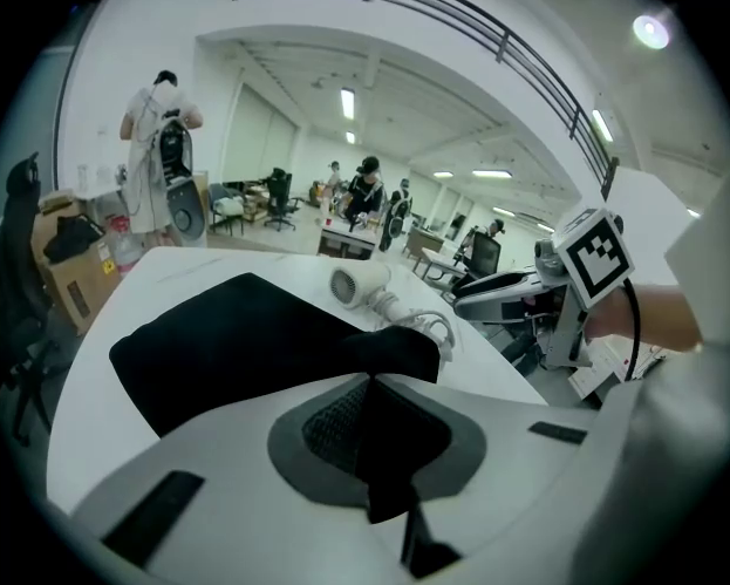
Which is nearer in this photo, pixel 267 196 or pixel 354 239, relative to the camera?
pixel 354 239

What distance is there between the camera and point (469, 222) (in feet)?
17.000

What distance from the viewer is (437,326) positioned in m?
0.357

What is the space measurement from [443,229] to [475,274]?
492.0 cm

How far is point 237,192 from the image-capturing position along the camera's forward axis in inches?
104.70

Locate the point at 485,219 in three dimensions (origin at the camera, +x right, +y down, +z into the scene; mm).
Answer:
(4078, -2447, 5018)

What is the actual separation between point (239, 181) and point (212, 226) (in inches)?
53.04

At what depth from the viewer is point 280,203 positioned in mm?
2908

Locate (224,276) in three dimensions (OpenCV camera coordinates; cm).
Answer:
(-24.2, -2.7, 26.0)

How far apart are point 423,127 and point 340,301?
4.245 m

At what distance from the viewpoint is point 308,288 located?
0.317 meters

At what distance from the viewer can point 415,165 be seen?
15.602 feet

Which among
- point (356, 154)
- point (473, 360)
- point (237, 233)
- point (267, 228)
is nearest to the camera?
point (473, 360)

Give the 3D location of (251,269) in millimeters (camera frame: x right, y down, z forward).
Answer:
(-217, -43, 305)

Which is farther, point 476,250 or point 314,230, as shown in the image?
point 314,230

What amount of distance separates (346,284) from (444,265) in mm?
1954

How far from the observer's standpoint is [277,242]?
2704 mm

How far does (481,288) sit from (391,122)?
4.586m

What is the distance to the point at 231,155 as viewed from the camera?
2194 mm

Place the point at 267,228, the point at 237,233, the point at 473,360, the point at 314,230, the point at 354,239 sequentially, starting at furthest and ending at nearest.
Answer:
the point at 314,230 > the point at 267,228 > the point at 237,233 > the point at 354,239 > the point at 473,360

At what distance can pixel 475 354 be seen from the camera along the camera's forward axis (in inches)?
12.42

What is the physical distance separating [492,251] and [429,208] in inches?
181.56

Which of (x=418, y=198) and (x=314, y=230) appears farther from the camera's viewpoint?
(x=418, y=198)
